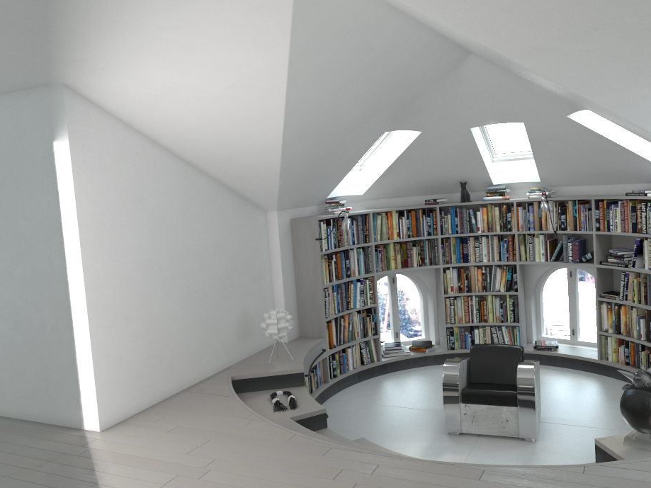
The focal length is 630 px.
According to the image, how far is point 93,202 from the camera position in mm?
4753

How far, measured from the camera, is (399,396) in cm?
706

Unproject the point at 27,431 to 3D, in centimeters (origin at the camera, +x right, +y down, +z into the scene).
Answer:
(-232, 146, 489)

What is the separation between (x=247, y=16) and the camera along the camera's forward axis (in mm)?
3490

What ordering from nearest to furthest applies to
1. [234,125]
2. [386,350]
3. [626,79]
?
[626,79]
[234,125]
[386,350]

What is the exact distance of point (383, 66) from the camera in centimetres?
491

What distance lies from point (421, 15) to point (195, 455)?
3.16 meters

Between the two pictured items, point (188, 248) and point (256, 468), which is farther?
point (188, 248)

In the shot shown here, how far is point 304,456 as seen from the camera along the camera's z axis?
4093 millimetres

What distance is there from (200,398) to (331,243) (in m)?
2.58

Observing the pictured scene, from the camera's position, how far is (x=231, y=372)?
606 centimetres

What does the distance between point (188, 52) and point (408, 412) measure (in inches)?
170

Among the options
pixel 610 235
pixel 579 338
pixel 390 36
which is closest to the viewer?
pixel 390 36

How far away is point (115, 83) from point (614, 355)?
5.97 metres

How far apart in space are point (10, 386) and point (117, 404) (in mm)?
1003

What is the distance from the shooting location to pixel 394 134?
726 cm

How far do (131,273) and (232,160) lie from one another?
4.37 feet

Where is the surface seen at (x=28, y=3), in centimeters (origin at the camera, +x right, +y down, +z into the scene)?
(-172, -139, 360)

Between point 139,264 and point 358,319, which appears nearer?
point 139,264

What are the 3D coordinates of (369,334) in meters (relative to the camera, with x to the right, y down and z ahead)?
(0.54, 1.12, 7.77)

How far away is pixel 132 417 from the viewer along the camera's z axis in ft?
16.5

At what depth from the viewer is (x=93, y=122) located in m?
4.76
